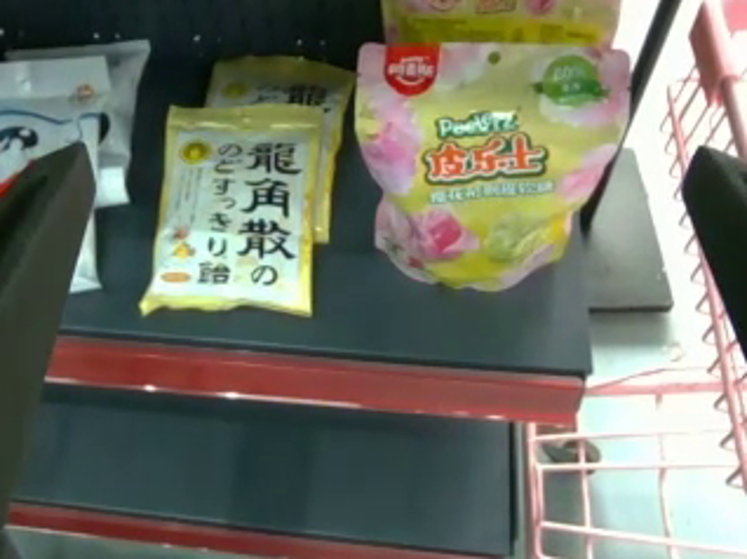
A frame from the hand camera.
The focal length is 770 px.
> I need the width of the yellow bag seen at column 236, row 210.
Edge to edge, the yellow bag seen at column 236, row 210 spans 12.7 cm.
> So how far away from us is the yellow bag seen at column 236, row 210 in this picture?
The range from the camera to the yellow bag seen at column 236, row 210 is 62.4 cm.
